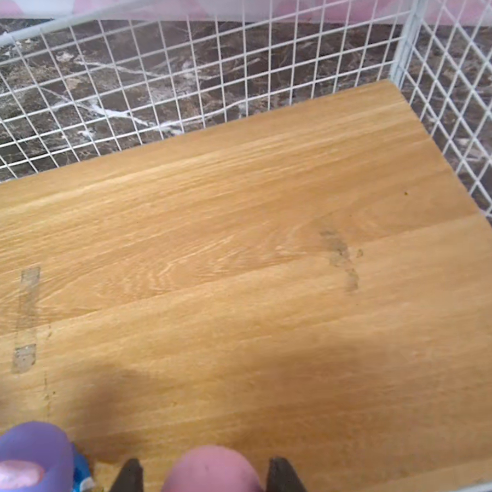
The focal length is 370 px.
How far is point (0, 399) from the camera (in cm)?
16.2
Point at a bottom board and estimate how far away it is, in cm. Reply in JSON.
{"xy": [260, 284], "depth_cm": 16.9}
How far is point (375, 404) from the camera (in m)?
0.141
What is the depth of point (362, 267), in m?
0.166
